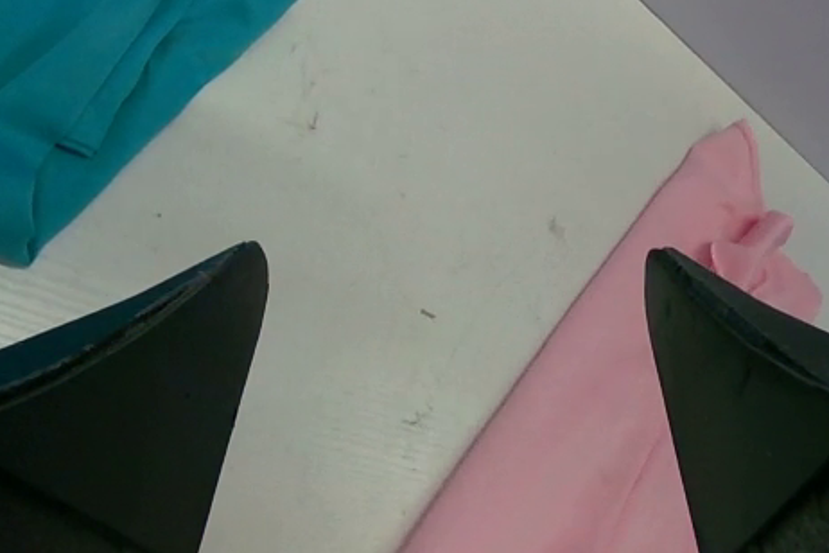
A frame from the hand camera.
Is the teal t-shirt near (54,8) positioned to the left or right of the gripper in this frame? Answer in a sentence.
Aligning the TCP with the teal t-shirt near (54,8) requires a shift to the left.
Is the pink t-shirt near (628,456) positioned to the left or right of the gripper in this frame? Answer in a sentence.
Aligning the TCP with the pink t-shirt near (628,456) requires a shift to the right.
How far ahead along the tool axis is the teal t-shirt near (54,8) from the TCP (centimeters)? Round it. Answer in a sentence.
Along the gripper's pointing direction, the teal t-shirt near (54,8) lies ahead of the fingertips by 15 cm.
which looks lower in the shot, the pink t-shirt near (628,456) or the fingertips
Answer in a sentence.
The pink t-shirt near (628,456) is lower in the shot.
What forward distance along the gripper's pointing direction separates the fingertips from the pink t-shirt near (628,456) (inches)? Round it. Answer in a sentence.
Projected onto the approach axis, the distance from the fingertips to the pink t-shirt near (628,456) comes to 3 in.
